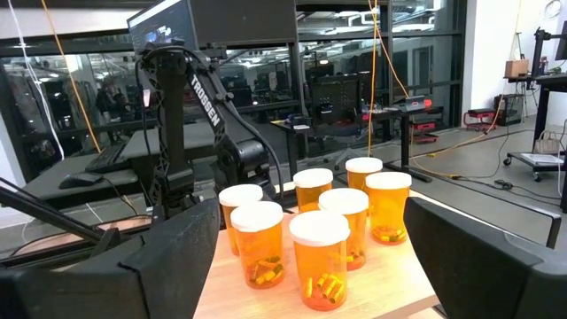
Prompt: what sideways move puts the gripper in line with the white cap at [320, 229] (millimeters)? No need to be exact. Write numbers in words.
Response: Thirteen millimetres to the right.

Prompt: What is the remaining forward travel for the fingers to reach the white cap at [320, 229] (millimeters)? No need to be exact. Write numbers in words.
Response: Ninety millimetres.

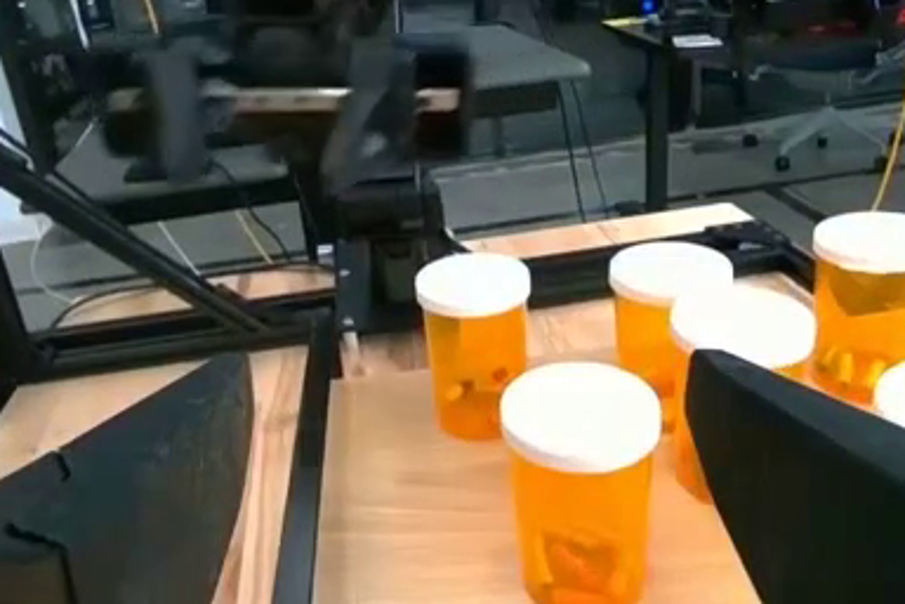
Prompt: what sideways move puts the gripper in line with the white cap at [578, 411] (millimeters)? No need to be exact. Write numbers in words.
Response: Thirty-eight millimetres to the right.

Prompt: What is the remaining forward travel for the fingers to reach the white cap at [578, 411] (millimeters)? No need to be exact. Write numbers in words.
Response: Ninety-five millimetres.

